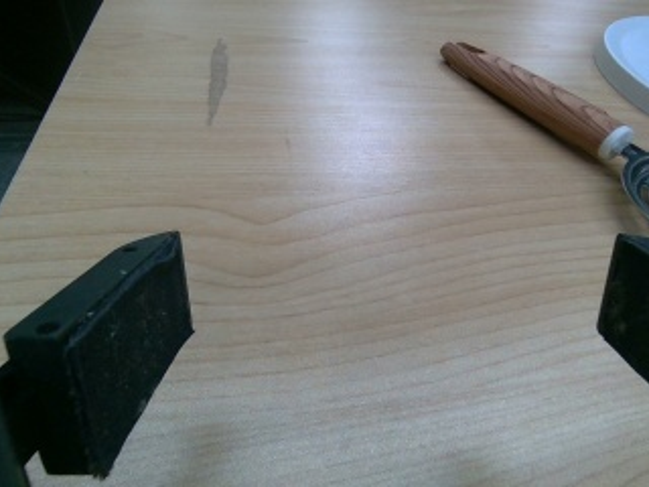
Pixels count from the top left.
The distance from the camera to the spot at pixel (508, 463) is eleven centimetres.
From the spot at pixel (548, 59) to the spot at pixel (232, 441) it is thirty-one centimetres.
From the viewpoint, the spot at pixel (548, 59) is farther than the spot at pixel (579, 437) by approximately seventeen centimetres.
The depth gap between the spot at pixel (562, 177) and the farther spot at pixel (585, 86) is seven centimetres.
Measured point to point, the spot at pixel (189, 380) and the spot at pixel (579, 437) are eleven centimetres apart.
